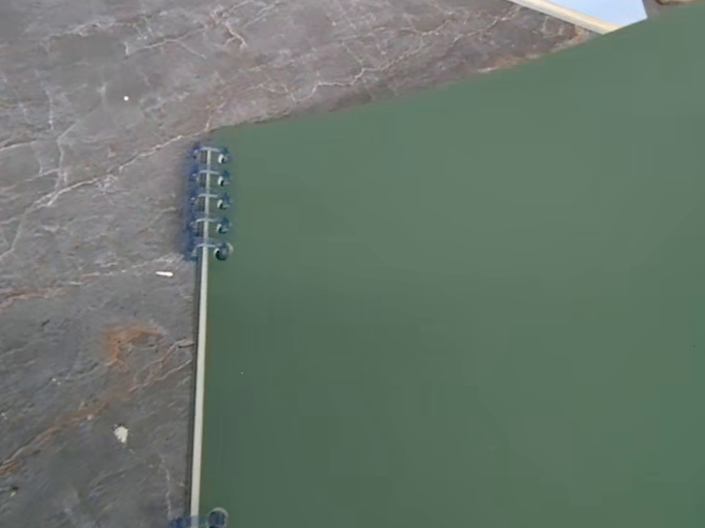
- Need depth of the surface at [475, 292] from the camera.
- 8.1 in
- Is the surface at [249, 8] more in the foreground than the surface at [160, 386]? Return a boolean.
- false
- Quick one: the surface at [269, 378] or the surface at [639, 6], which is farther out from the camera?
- the surface at [639, 6]
